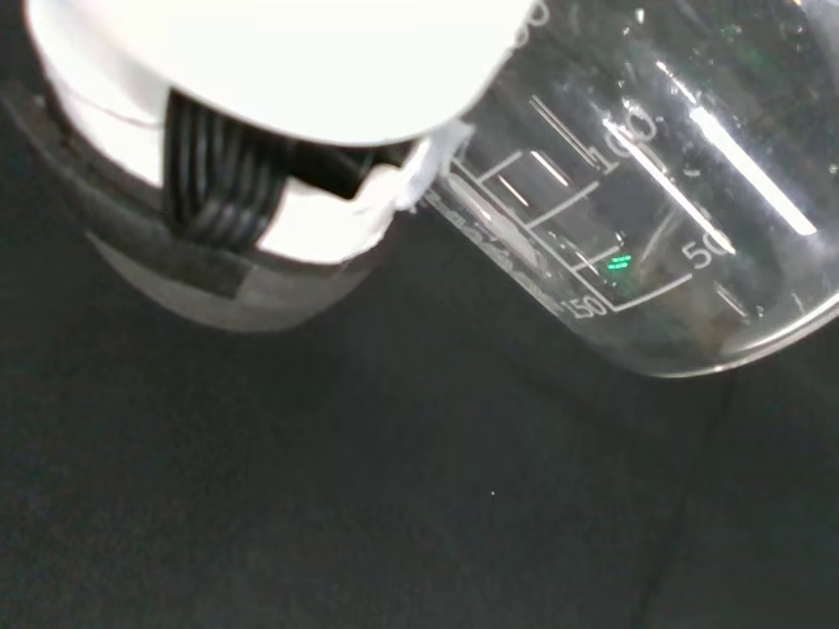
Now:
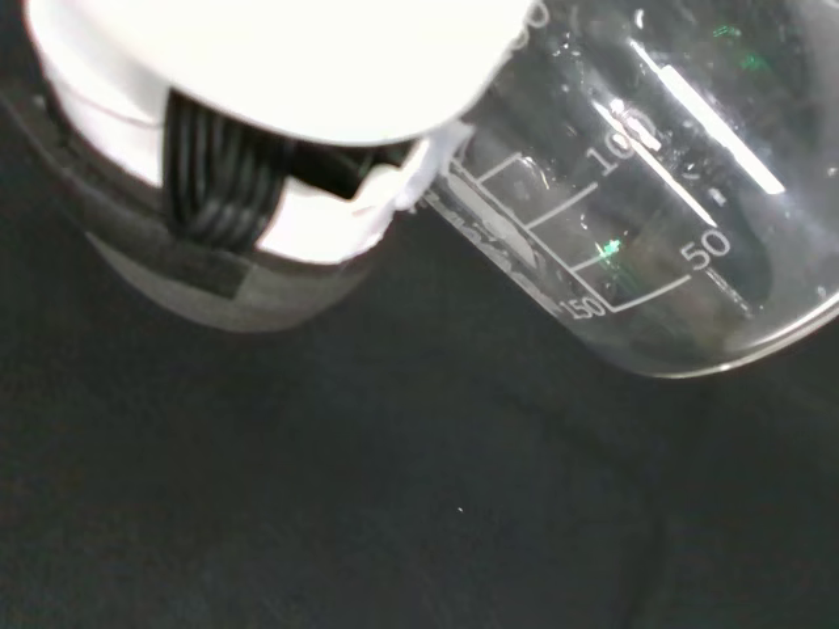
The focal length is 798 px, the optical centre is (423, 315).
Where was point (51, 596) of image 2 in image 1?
[98, 576]
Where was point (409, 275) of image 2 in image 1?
[449, 262]
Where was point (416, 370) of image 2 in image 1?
[453, 356]
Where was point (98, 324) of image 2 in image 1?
[147, 306]
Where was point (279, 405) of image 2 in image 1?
[321, 389]
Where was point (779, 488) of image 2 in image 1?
[790, 475]
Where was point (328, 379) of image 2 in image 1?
[368, 364]
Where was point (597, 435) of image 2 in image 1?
[622, 422]
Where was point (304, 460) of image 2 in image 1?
[344, 444]
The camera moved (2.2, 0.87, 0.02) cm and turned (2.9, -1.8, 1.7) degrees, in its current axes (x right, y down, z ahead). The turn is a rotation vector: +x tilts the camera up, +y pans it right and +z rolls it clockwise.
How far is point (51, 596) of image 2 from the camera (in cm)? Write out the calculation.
In image 1: (98, 576)
Lens distortion: small
Corrected for the turn = (98, 576) rotated by (-2.9, 1.8, -1.7) degrees = (130, 627)
Parallax in x = 130 - 51 = 79 px
Pixels from centre = 130 - 423 = -293 px
Depth = (focal length * move right - pixels from centre * move ahead) / parallax = (798 * 2.2 - (-293) * 0.02) / 79 = (1755.6 - (-5.86)) / 79 = 1761.46 / 79 = 22.3 cm
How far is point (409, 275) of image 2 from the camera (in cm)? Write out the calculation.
In image 1: (449, 262)
Lens distortion: small
Corrected for the turn = (449, 262) rotated by (-2.9, 1.8, -1.7) degrees = (473, 301)
Parallax in x = 473 - 409 = 64 px
Pixels from centre = 473 - 423 = 50 px
Depth = (focal length * move right - pixels from centre * move ahead) / parallax = (798 * 2.2 - 50 * 0.02) / 64 = (1755.6 - 1) / 64 = 1754.6 / 64 = 27.4 cm
